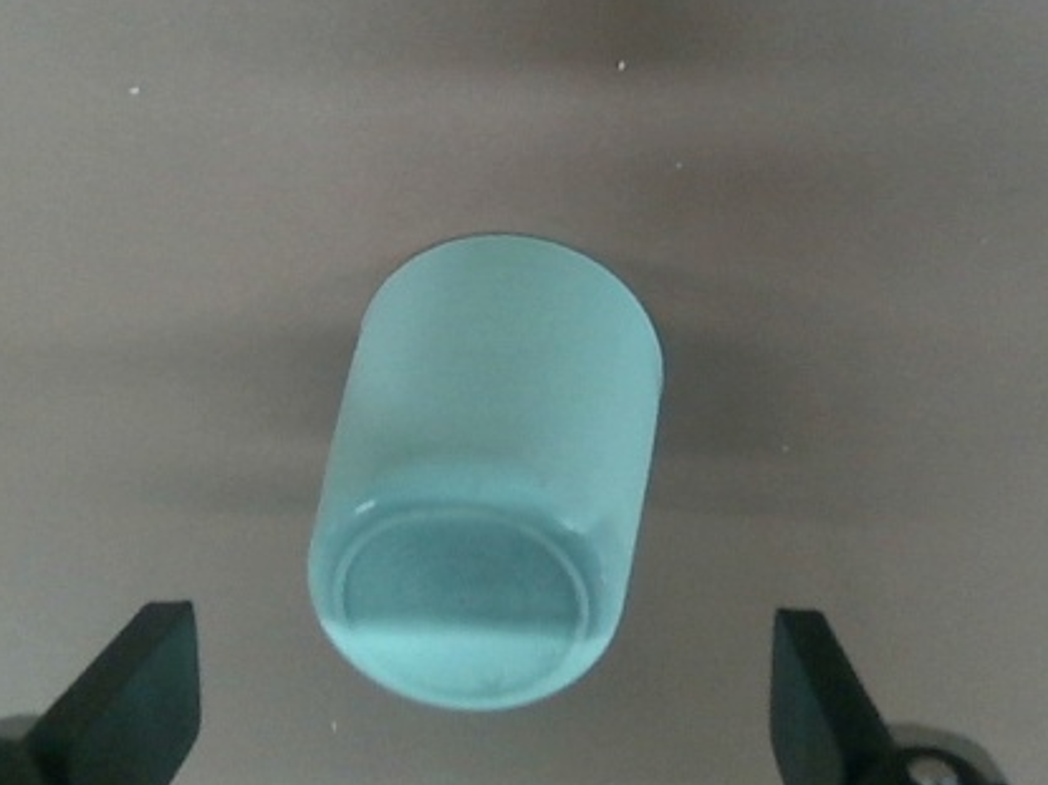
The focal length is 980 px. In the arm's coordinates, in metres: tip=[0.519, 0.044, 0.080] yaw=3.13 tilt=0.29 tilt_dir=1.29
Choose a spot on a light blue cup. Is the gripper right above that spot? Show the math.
Light blue cup: pixel (493, 435)
Spot straight below the gripper: (498, 611)
Gap right in the picture ≈ -0.001 m
Gap up in the picture ≈ 0.026 m
Picture right, in the arm's axes = (cos(yaw), sin(yaw)) = (cos(3.13), sin(3.13)) = (-1.000, 0.012)
Picture up, in the arm's axes = (-sin(yaw), cos(yaw)) = (-0.012, -1.000)
Move = gap right × picture right + gap up × picture up = -0.001 × (-1.000, 0.012) + 0.026 × (-0.012, -1.000) = (0.001, -0.026) m
Goal = tip + move = (0.519, 0.044) + (0.001, -0.026) = (0.520, 0.018) m
Distance to move = √(0.001² + (-0.026)²) = 0.026 m
Lined up (within 0.02 m)? 0.026 ≥ 0.02, so no
